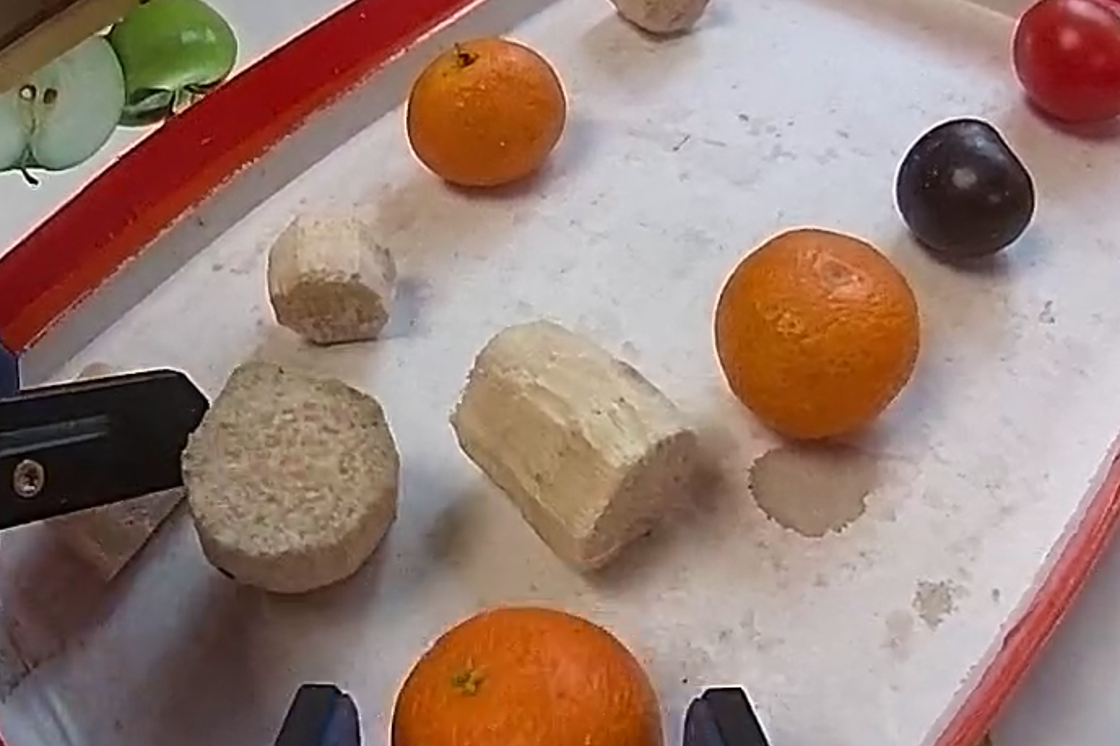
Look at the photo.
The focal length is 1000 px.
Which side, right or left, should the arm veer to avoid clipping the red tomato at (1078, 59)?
Left

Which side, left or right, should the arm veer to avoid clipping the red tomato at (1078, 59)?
Left

